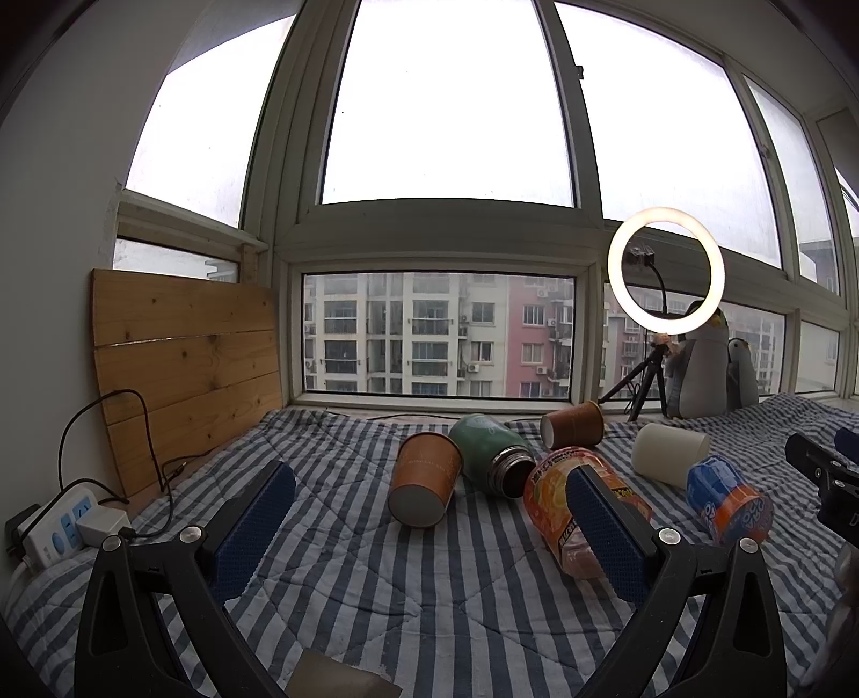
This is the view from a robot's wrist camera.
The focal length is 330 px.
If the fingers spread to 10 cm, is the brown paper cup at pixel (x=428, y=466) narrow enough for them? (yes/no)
yes

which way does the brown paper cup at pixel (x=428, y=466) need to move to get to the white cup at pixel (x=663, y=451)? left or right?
right

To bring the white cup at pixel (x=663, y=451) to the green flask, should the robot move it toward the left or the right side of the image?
left

